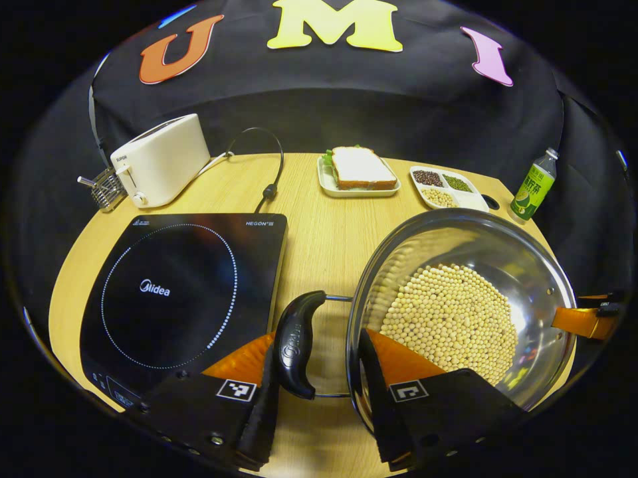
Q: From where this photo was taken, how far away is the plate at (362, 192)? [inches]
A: 12.9 in
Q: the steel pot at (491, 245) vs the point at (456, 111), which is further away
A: the point at (456, 111)
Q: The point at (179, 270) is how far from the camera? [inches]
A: 7.1 in
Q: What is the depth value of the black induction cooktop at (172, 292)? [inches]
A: 6.4 in
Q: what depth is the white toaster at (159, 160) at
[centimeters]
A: 27.1 cm
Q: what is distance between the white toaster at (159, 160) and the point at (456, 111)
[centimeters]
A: 71.0 cm
